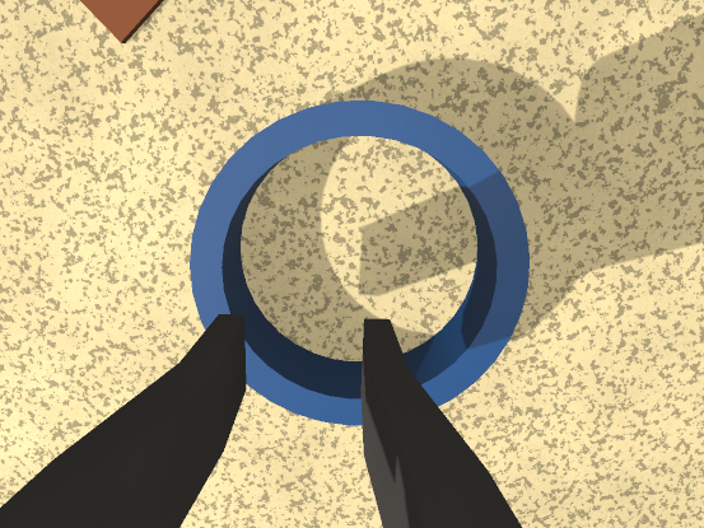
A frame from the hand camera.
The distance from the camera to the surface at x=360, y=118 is 5 inches.
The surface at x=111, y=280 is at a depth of 7 inches.
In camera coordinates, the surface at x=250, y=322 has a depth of 6 inches.
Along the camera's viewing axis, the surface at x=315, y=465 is 7 inches out.
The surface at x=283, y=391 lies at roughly 6 inches from the camera.
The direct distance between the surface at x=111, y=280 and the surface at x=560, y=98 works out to 6 inches.
